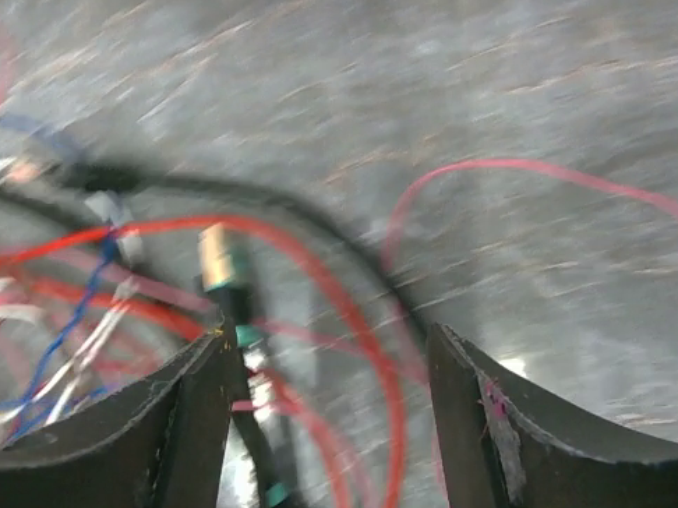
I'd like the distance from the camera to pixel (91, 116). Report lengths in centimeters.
Close to 21.4 centimeters.
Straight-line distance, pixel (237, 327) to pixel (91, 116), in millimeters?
Around 104 millimeters.
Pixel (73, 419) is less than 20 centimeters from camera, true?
yes
